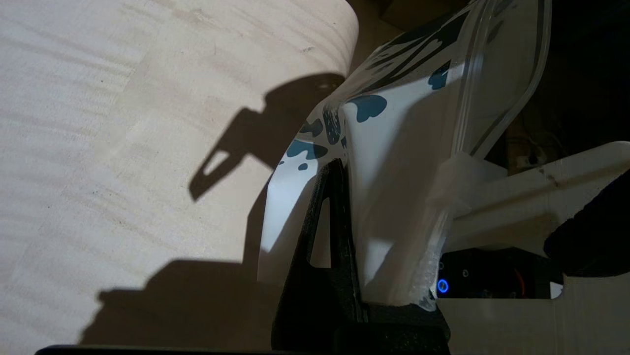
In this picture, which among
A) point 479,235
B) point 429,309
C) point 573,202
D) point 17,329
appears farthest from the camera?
point 479,235

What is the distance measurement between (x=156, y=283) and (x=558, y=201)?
0.866ft

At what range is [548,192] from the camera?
235 millimetres

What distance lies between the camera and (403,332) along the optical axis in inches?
2.45

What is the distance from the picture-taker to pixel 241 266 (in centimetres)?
17.2

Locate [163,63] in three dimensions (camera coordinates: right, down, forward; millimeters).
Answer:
(-89, -71, 189)

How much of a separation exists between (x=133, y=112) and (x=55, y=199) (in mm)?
57

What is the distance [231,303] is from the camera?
0.165 meters

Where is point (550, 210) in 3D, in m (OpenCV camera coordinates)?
(0.173, 0.020, 0.229)

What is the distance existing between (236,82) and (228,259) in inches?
4.32

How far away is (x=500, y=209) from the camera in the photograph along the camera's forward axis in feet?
0.902

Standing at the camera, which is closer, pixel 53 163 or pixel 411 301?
pixel 411 301

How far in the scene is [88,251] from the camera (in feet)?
0.485

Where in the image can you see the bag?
(399, 163)

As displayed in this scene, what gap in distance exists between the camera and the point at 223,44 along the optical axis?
20.7 centimetres

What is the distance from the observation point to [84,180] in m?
0.156

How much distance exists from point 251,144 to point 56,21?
123mm

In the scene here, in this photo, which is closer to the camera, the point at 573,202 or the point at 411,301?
the point at 411,301
